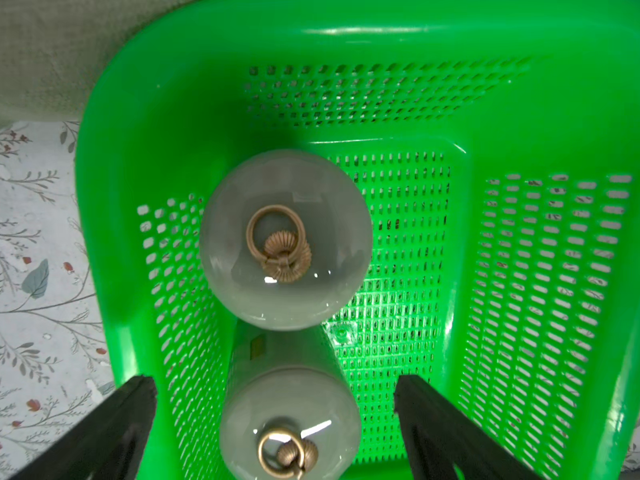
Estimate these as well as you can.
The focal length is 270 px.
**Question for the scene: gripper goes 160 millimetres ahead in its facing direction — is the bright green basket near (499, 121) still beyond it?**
No.

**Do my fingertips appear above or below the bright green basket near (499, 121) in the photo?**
Below.

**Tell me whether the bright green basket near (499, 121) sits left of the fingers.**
No.

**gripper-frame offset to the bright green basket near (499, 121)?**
Right: 128 millimetres; up: 74 millimetres; forward: 108 millimetres.

